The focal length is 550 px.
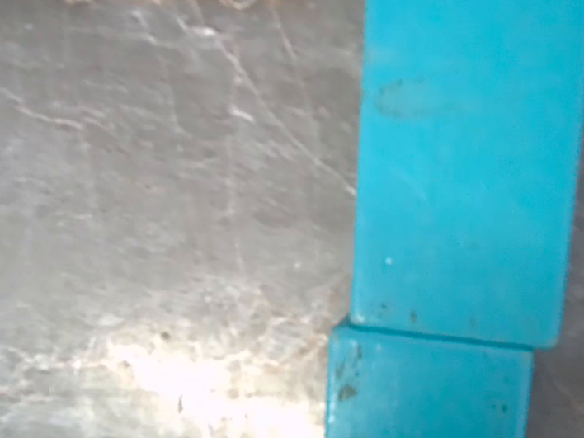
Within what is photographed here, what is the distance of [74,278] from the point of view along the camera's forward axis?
109 millimetres

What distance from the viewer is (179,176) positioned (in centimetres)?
10.1

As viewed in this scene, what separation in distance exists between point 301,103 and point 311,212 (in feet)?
0.053

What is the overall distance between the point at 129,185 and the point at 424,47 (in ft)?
0.186

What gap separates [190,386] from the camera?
10.3 centimetres

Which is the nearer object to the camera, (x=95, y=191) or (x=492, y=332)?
(x=492, y=332)

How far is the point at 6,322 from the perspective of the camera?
0.115m

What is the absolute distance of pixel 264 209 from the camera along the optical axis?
0.097 metres

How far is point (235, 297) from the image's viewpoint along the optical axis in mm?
99

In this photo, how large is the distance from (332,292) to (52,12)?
6.4 centimetres

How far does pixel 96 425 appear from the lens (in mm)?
110

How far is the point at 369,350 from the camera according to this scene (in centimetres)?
7.6

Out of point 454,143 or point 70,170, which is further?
point 70,170

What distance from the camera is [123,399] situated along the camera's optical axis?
108 mm

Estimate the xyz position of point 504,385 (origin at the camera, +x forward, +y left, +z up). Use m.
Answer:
(0.071, -0.029, -0.021)

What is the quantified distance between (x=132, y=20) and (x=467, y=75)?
0.191 feet

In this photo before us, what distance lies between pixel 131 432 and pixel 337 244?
2.08 inches

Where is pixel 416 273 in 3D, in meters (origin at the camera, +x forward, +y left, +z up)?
(0.074, -0.017, -0.007)

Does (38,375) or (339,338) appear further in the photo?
(38,375)

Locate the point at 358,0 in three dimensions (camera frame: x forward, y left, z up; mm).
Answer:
(90, -11, 31)
